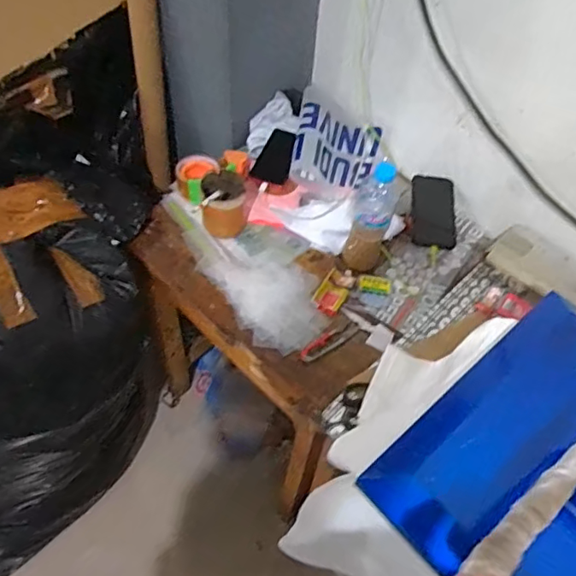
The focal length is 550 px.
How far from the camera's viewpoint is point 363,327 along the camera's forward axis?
0.941 metres

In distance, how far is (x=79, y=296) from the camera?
96.8cm

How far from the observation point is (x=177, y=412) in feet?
5.377

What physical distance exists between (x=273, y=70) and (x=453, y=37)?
38.6cm

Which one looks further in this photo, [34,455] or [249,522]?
[249,522]

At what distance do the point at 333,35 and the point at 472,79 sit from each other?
0.329m

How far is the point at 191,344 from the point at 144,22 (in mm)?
852

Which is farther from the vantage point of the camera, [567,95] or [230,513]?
[230,513]

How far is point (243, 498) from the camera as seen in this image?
1.507 meters

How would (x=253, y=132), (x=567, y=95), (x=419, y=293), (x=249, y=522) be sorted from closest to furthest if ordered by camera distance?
(x=567, y=95) → (x=419, y=293) → (x=253, y=132) → (x=249, y=522)

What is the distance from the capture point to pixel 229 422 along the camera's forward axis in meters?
1.607

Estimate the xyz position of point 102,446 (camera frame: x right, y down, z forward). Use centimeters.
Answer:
(-43.3, 36.9, 127.9)

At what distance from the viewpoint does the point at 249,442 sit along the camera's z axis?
157.9 centimetres

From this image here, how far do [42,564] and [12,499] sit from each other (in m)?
0.437

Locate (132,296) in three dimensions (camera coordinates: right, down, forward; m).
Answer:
(-0.293, 0.017, 1.034)

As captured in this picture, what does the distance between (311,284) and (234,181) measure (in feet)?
0.780

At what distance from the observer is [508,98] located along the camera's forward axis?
35.76 inches

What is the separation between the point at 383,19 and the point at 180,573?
1.360 metres

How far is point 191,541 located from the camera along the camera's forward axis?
1.460m

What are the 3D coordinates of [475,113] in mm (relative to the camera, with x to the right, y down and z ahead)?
(329, -306, 962)

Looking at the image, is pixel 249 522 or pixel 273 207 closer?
pixel 273 207

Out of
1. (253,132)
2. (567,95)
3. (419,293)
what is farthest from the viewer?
(253,132)

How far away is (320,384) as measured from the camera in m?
0.888
